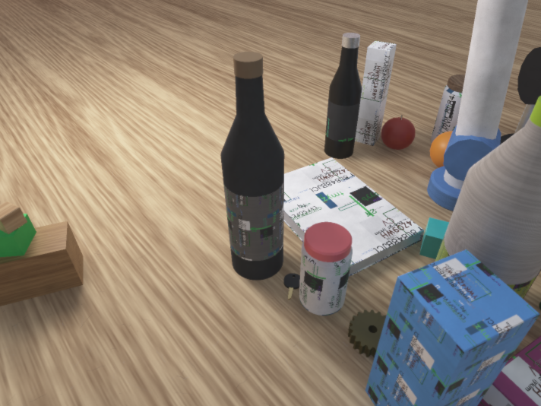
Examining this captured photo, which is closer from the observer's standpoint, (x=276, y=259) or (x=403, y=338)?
(x=403, y=338)

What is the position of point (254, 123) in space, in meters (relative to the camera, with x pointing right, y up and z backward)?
(-0.017, 0.086, -0.433)

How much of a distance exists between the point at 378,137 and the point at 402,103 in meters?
0.209

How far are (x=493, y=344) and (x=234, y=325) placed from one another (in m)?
0.308

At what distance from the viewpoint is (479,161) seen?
0.353 meters

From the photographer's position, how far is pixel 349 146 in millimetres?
790

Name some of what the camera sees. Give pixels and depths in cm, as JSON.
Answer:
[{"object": "book", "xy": [349, 209], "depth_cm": 64.5}, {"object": "box", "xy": [374, 91], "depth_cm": 76.9}, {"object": "block", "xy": [7, 217], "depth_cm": 48.3}, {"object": "gear", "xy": [366, 331], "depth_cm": 48.0}]

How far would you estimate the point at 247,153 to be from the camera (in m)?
0.442

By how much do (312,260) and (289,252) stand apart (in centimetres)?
14.8

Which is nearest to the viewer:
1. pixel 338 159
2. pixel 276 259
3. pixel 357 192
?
pixel 276 259

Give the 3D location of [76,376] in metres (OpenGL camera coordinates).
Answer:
(-0.221, -0.198, -0.461)

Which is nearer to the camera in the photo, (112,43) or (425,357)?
(425,357)

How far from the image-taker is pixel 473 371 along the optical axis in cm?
30.7

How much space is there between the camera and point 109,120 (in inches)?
36.99

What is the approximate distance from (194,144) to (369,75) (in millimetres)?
382

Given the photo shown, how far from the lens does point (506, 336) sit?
11.37 inches

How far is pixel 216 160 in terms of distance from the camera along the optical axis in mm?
805

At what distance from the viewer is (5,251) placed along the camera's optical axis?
1.650ft
